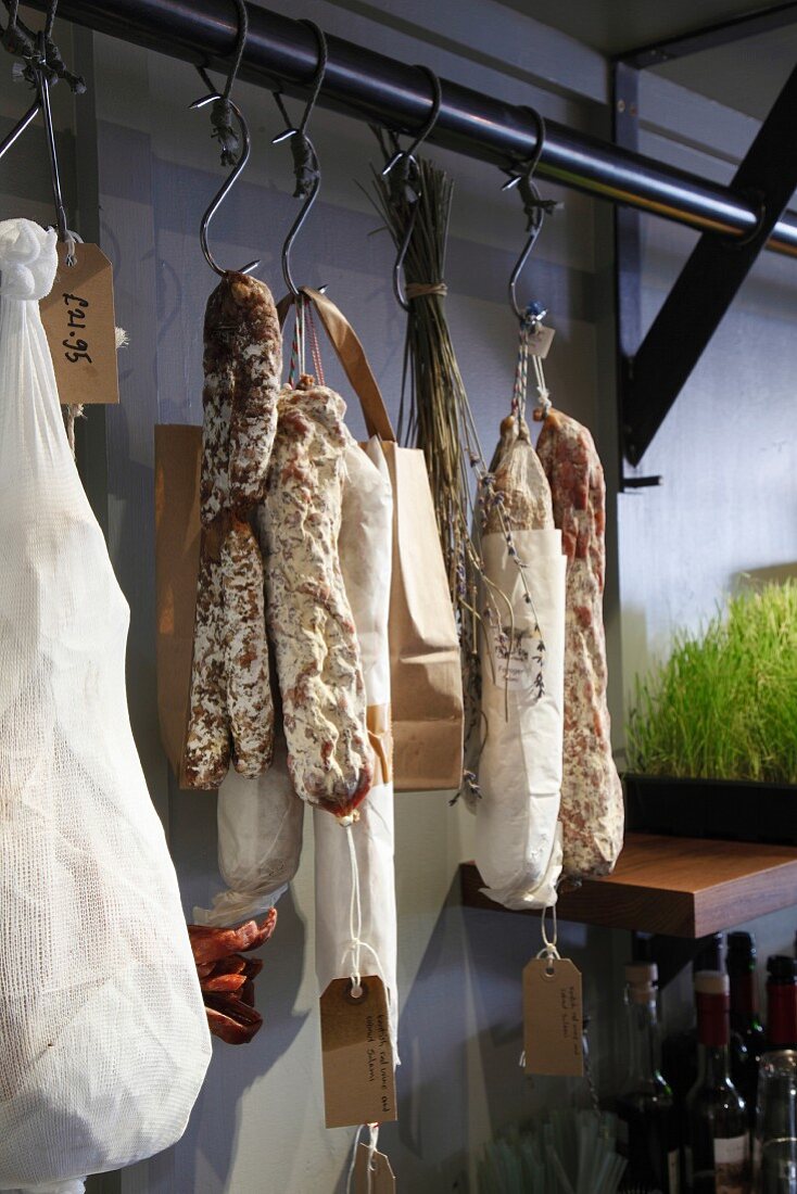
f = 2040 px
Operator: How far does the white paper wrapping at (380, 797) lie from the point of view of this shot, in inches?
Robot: It's roughly 52.8 inches from the lens.
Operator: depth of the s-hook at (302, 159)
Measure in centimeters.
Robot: Close to 137.6 centimeters.
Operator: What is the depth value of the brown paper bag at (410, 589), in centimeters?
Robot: 142.8 centimeters or so.
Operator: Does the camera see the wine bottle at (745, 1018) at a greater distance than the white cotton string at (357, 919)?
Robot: yes
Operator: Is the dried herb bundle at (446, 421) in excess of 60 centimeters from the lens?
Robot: yes
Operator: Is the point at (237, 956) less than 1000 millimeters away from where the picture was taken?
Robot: no
